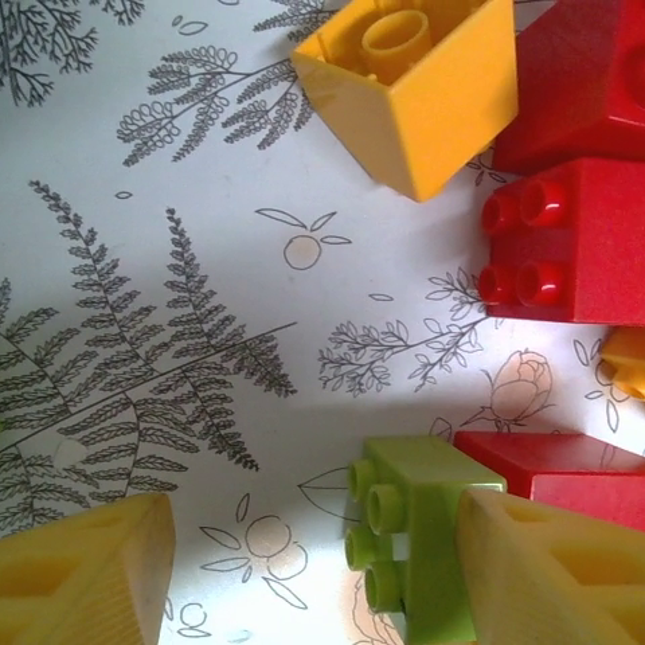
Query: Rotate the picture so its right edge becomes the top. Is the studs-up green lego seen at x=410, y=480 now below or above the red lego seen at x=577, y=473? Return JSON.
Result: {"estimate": "below"}
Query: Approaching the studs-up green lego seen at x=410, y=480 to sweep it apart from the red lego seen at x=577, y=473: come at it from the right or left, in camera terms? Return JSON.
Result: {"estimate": "right"}
